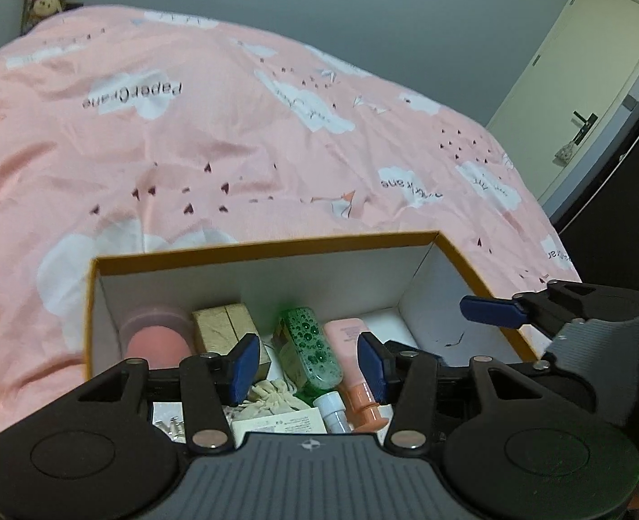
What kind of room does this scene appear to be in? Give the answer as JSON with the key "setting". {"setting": "a bedroom"}
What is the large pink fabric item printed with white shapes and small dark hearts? It is a bedspread or duvet cover.
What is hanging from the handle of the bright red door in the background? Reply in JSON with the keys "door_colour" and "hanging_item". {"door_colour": "not red; it is a pale cream or off-white", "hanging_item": "a small greyish item hanging by the handle"}
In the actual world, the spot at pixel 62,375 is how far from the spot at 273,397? 0.168 m
